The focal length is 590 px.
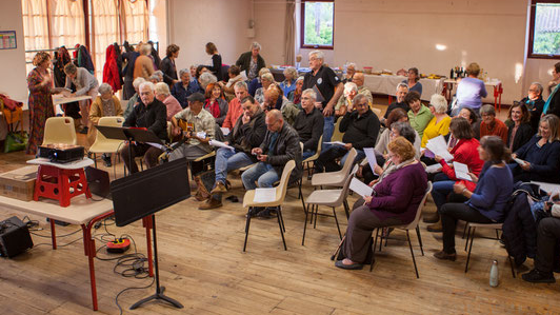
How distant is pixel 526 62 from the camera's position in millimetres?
14362

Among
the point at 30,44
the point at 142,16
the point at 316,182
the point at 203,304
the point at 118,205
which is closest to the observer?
the point at 118,205

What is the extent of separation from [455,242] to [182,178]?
293 centimetres

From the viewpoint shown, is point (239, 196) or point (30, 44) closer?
point (239, 196)

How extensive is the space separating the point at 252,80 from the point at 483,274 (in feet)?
19.7

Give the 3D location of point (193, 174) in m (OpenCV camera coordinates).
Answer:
(-1.06, 0.21, 7.22)

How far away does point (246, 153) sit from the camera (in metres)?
7.04

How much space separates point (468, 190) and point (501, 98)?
32.2ft

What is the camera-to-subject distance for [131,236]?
6.09 metres

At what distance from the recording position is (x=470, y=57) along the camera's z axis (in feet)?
48.7

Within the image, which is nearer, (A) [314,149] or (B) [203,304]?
(B) [203,304]

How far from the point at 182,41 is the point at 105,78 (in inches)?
127

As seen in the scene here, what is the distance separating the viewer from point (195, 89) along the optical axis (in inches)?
383

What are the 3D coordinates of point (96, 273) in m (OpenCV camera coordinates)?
(-1.63, 1.03, 5.26)

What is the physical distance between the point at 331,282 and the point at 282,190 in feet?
3.31

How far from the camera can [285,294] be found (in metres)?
4.86

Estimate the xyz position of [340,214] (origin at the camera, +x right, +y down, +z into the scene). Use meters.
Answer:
(0.70, 0.66, 6.79)

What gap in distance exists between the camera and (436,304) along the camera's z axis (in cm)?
467

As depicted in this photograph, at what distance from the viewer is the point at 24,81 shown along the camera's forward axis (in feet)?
34.2

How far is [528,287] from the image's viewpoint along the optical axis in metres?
4.96

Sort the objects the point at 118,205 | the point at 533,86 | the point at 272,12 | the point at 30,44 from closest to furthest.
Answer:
the point at 118,205, the point at 533,86, the point at 30,44, the point at 272,12

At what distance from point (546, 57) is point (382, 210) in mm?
11083

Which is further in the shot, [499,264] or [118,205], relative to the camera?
[499,264]
